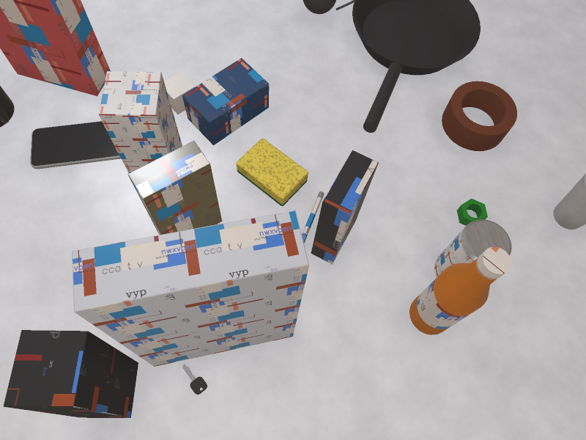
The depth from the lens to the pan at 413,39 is ninety-three centimetres.
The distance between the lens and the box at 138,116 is fifty-nine centimetres.
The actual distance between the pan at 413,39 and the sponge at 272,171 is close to forty-one centimetres.
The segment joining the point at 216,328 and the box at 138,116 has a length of twenty-seven centimetres.
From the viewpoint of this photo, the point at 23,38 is seventy-six centimetres away.
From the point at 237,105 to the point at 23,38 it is thirty-five centimetres.
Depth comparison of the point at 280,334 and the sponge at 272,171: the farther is the sponge at 272,171.
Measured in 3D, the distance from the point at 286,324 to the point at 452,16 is seventy-one centimetres.
